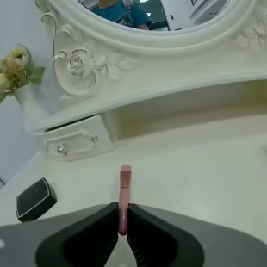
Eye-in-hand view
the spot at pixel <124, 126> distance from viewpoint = 330 millimetres
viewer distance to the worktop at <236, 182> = 120 millimetres
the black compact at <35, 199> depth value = 148 millimetres
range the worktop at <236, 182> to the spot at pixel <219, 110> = 211 millimetres
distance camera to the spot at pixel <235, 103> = 282 millimetres
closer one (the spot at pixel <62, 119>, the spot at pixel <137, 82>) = the spot at pixel <62, 119>
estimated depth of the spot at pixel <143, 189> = 151 millimetres
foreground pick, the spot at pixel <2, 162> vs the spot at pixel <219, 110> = the spot at pixel <219, 110>
